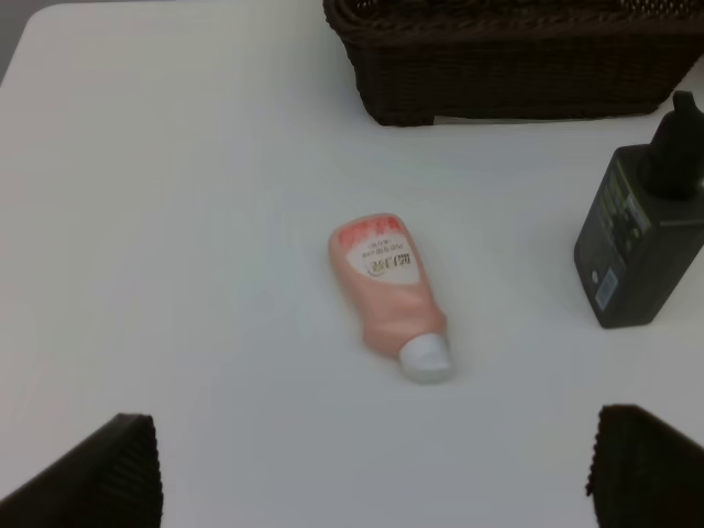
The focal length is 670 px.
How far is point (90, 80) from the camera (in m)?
0.552
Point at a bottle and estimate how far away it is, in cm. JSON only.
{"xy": [377, 264], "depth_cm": 41.3}
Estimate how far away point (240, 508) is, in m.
0.355
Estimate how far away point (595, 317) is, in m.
0.427
